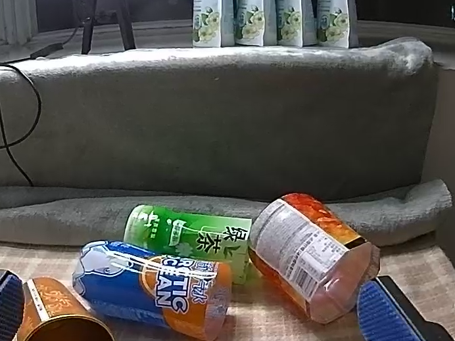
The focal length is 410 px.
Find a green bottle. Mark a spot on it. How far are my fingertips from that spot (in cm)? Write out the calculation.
Where the fingertips would meet: pixel (191, 274), depth ≈ 12.9 cm
Green bottle: pixel (158, 228), depth ≈ 36.9 cm
Ahead = object depth − fingertip depth = 36.9 − 12.9 = 24.0 cm
Right of the fingertips ≈ -2.9 cm
Down from the fingertips ≈ 2.4 cm
Total distance = √(ahead² + right² + down²) = √(24.0² + (-2.9)² + 2.4²) = 24.3 cm
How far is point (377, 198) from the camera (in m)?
0.437
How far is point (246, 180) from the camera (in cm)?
45.9
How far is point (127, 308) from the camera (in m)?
0.305
